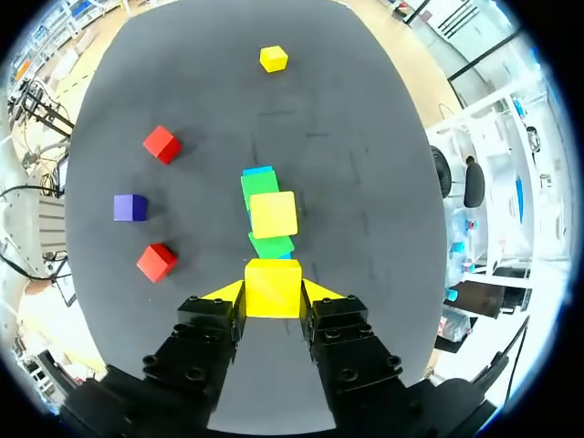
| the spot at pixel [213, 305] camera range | 71 millimetres |
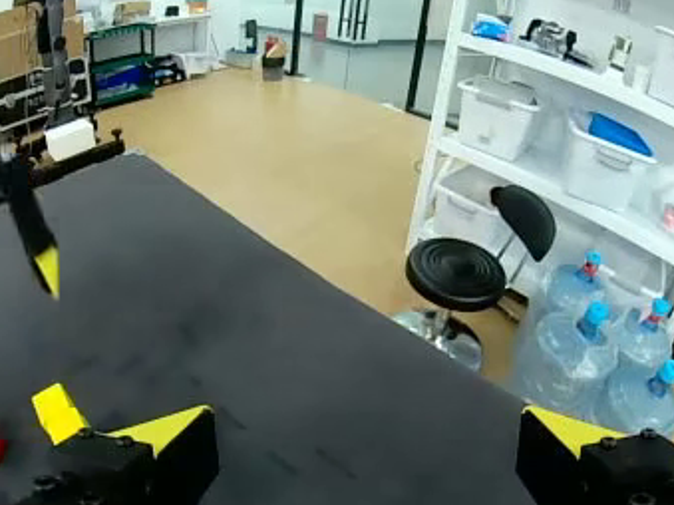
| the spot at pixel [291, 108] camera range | 3351 millimetres |
